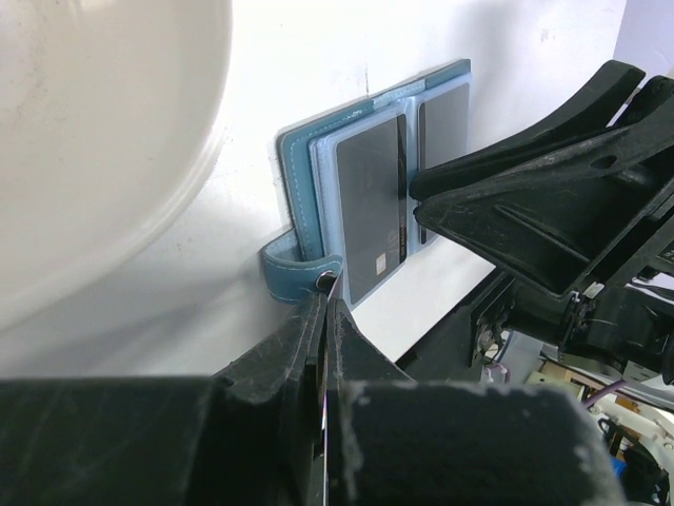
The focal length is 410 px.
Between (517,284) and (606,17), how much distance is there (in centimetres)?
30.9

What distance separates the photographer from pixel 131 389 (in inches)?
1.33

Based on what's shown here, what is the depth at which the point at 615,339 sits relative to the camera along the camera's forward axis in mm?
373

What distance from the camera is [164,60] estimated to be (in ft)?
0.400

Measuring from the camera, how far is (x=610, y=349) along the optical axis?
371 mm

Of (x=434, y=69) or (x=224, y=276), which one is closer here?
(x=224, y=276)

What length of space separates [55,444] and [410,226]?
22.2 cm

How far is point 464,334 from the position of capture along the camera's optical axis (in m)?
0.395

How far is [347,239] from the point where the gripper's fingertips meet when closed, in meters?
0.055

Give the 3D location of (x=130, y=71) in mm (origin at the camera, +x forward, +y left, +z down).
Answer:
(116, 60, -53)

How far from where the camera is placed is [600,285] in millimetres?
198

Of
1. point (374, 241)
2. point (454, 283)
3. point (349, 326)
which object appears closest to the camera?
point (349, 326)

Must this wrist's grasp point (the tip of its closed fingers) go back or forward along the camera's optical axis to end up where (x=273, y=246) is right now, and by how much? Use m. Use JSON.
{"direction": "forward", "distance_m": 0.025}

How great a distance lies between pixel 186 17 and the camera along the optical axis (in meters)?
0.123

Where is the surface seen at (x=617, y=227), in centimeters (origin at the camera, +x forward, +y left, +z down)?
(18.2, -12.3, -1.3)

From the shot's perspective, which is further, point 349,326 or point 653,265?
point 653,265

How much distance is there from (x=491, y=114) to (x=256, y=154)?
0.700 ft

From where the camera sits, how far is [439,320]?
13.94 inches

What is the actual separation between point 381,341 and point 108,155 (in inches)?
8.05

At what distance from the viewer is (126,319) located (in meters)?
0.137

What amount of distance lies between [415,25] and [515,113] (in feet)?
0.546

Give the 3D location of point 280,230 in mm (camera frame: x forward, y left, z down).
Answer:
(178, 26, -12)

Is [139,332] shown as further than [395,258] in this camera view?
No

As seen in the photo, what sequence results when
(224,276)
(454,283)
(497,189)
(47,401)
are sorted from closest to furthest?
1. (47,401)
2. (224,276)
3. (497,189)
4. (454,283)

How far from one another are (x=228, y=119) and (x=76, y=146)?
49 millimetres

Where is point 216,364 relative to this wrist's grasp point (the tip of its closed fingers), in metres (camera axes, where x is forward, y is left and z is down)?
(0.024, 0.048, 0.029)

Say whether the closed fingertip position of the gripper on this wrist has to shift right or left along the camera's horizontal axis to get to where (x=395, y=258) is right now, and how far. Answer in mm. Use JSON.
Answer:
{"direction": "right", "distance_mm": 36}
